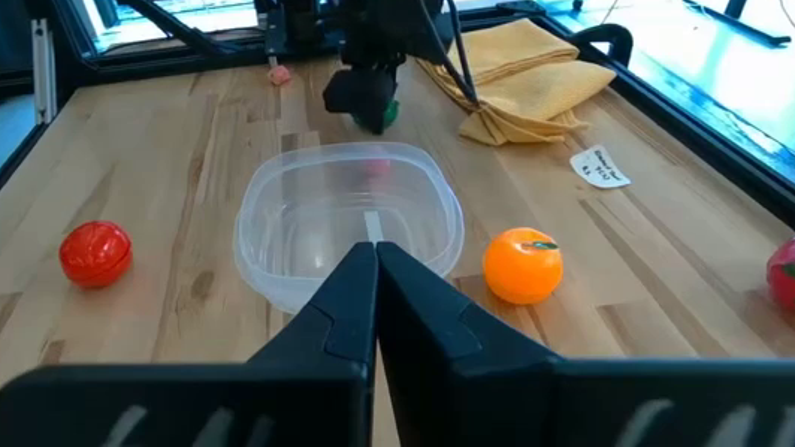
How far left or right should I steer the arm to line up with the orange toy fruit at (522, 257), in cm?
12.1 centimetres to the right
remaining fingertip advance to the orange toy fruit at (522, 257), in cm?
19.4 centimetres
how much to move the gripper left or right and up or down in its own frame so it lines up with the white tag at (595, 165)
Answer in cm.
25.0 centimetres to the right, then 9.7 centimetres down
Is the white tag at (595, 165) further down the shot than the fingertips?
no
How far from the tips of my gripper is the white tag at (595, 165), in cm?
44.2 centimetres
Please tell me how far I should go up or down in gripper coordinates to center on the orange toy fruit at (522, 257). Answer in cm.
11.0 centimetres down
